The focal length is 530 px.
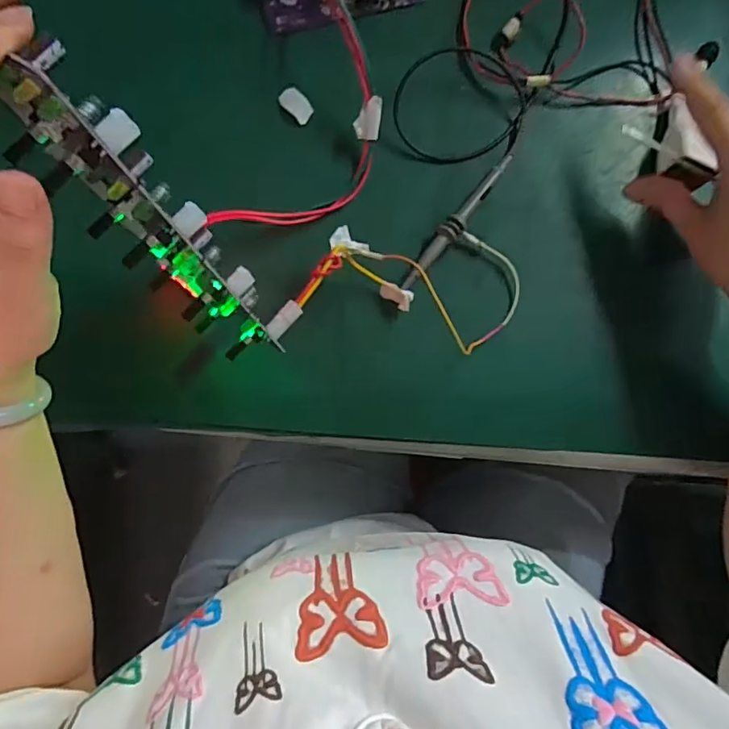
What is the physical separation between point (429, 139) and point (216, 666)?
0.357 metres

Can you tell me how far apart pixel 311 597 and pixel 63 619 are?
6.28 inches

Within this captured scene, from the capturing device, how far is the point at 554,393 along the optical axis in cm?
41.2

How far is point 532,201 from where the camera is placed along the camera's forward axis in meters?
0.410

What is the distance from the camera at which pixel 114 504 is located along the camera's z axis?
3.395ft

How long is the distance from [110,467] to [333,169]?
0.865m

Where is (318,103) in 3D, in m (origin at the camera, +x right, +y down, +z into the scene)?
(-0.034, -0.195, 0.395)

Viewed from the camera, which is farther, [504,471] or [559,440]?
[504,471]

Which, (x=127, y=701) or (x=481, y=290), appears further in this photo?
(x=481, y=290)

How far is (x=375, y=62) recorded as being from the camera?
0.382 meters

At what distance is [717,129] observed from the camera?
0.317 meters

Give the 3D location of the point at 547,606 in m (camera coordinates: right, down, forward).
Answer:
(0.087, 0.115, 0.250)

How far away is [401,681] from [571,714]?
0.067 m

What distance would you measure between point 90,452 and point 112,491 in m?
0.091

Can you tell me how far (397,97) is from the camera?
379 mm

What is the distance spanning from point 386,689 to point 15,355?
217 millimetres

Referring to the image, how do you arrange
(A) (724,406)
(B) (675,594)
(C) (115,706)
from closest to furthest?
(C) (115,706) < (A) (724,406) < (B) (675,594)

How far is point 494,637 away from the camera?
0.781ft

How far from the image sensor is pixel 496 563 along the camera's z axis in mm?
274

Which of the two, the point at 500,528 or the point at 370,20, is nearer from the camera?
the point at 370,20

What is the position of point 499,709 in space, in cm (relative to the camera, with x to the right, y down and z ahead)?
(5.3, 13.6, 20.8)

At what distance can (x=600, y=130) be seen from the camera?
397 millimetres

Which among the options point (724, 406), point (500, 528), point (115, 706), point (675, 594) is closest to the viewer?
point (115, 706)
